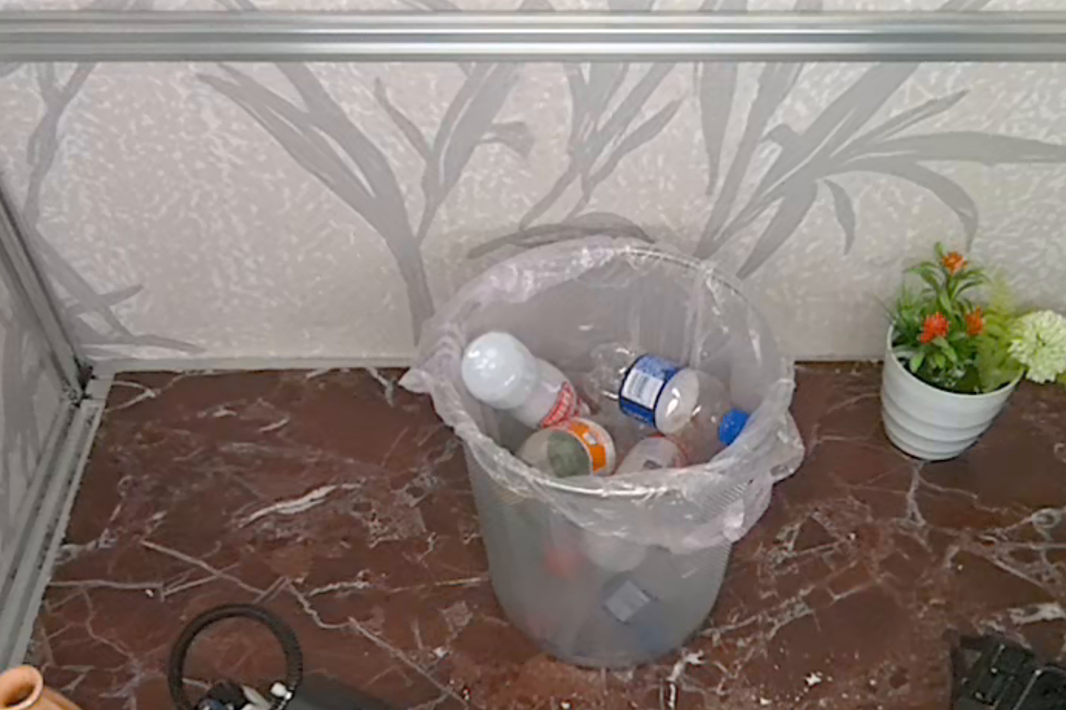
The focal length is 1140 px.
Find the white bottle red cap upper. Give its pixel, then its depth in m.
(501, 368), 0.872 m
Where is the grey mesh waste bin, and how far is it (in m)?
(600, 591), 0.918 m
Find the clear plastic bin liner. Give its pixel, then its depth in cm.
(561, 303), 93.6 cm
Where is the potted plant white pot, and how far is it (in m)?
(924, 422), 1.094 m
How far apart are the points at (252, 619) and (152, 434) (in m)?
0.525
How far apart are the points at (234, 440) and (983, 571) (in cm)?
75.4
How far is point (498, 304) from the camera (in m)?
0.911
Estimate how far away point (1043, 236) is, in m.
1.152
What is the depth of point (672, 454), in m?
0.943
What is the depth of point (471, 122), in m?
1.043
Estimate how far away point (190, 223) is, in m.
1.128
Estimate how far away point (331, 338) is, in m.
1.254
